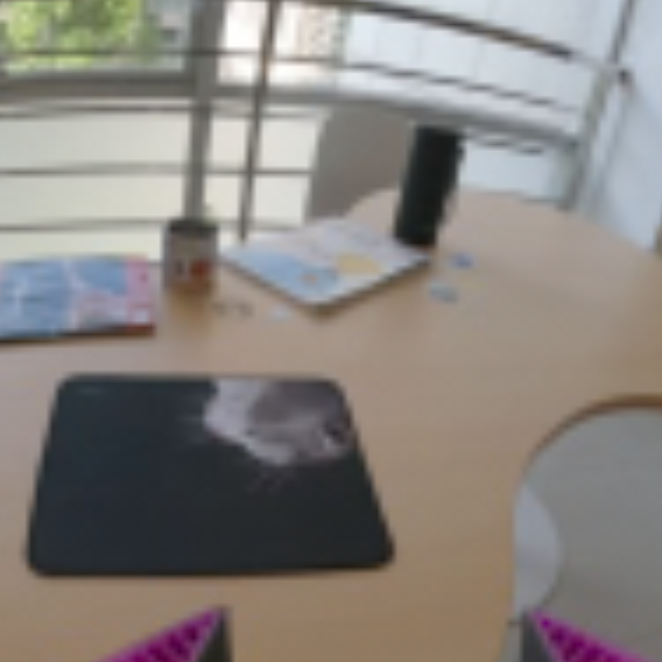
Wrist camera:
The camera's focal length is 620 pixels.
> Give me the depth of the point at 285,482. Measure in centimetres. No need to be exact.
53 centimetres
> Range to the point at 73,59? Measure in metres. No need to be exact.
1.79 metres
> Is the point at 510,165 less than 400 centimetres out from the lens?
yes
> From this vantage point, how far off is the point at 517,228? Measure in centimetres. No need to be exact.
123 centimetres
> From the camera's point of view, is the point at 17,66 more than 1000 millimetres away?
yes
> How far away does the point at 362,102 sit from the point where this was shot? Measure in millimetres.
2168 millimetres
